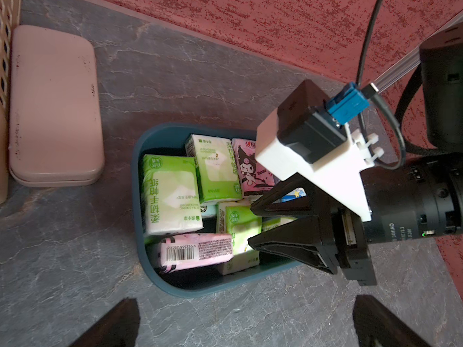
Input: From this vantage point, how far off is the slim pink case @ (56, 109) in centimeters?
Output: Depth: 22.1 cm.
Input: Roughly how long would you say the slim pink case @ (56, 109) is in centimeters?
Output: close to 16.4 cm
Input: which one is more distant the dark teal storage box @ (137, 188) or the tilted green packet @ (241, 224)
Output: The tilted green packet is farther.
